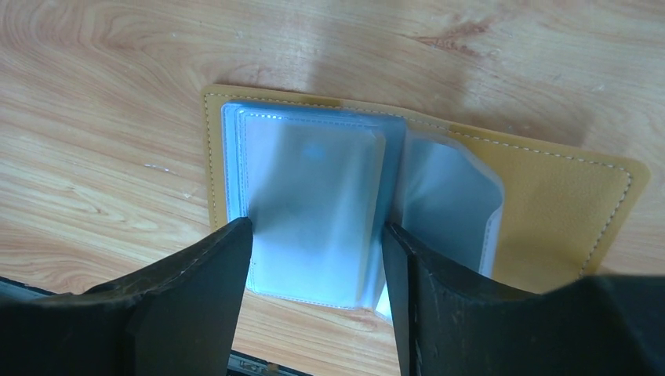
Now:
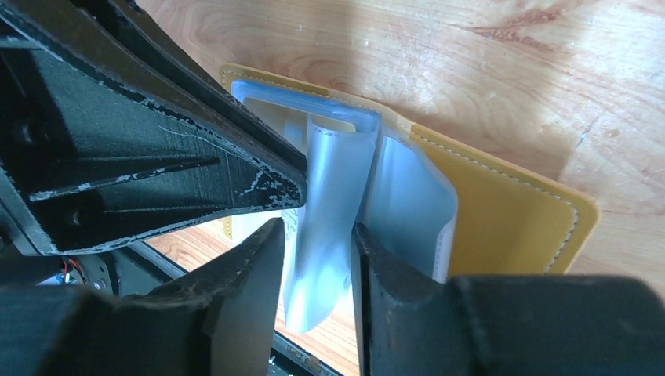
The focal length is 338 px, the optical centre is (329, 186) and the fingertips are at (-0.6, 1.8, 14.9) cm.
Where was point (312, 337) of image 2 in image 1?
[271, 345]
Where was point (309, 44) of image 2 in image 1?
[251, 51]
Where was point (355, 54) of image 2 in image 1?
[304, 61]
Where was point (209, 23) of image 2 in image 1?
[121, 27]
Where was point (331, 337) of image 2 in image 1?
[290, 340]
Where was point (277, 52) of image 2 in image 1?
[218, 60]
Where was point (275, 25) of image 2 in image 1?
[209, 31]
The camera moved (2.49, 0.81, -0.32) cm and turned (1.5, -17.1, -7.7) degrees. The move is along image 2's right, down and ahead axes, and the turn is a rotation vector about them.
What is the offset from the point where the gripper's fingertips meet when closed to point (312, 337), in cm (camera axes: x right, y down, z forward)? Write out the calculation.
Same point in image 1: (271, 345)
Lens distortion: small
Without the rotation = (271, 345) rotated by (-1.5, 17.1, 7.7) degrees = (351, 351)
Disparity in x = 351 - 312 = 39 px
Pixels from centre = 351 - 329 = 22 px
Depth = (focal length * move right - pixels from centre * move ahead) / disparity = (338 * 2.49 - 22 * (-0.32)) / 39 = (841.62 - (-7.04)) / 39 = 848.66 / 39 = 21.8 cm
Right of the camera = (x - centre x) * depth / focal length = (312 - 329) * 21.8 / 338 = -1.1 cm
Down from the camera = (y - centre y) * depth / focal length = (337 - 186) * 21.8 / 338 = 9.7 cm
Offset = (right, down, depth) - fingertips = (-1.1, 9.7, 21.8) - (-0.6, 1.8, 14.9) = (-0.5, 7.9, 6.9) cm
Would closing now pinch that exact spot? no
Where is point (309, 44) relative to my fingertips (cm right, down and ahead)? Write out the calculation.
Same point in image 1: (251, 51)
Lens distortion: small
Without the rotation = (251, 51) rotated by (-1.5, 17.1, 7.7) degrees = (371, 61)
Disparity in x = 371 - 309 = 62 px
Pixels from centre = 371 - 329 = 42 px
Depth = (focal length * move right - pixels from centre * move ahead) / disparity = (338 * 2.49 - 42 * (-0.32)) / 62 = (841.62 - (-13.44)) / 62 = 855.06 / 62 = 13.8 cm
Right of the camera = (x - centre x) * depth / focal length = (309 - 329) * 13.8 / 338 = -0.8 cm
Down from the camera = (y - centre y) * depth / focal length = (44 - 186) * 13.8 / 338 = -5.8 cm
Offset = (right, down, depth) - fingertips = (-0.8, -5.8, 13.8) - (-0.6, 1.8, 14.9) = (-0.2, -7.6, -1.1) cm
Would closing now pinch that exact spot? no
